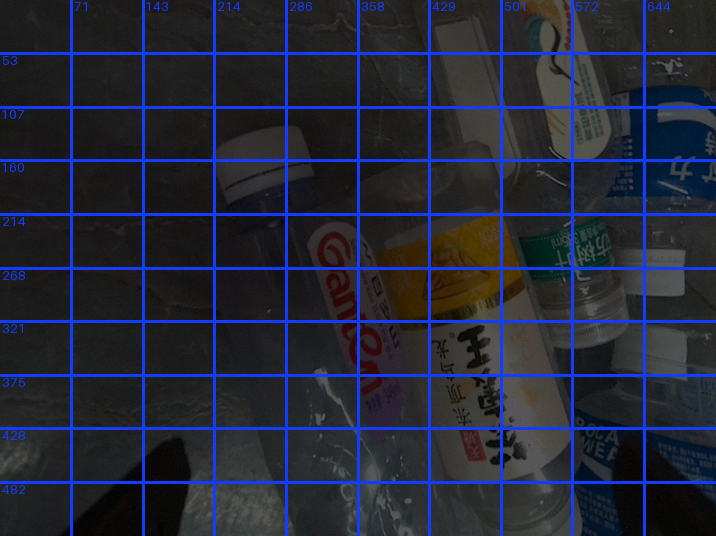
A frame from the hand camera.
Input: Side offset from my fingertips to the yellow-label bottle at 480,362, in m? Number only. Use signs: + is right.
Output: 0.029
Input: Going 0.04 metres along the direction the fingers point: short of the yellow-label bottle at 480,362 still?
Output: yes
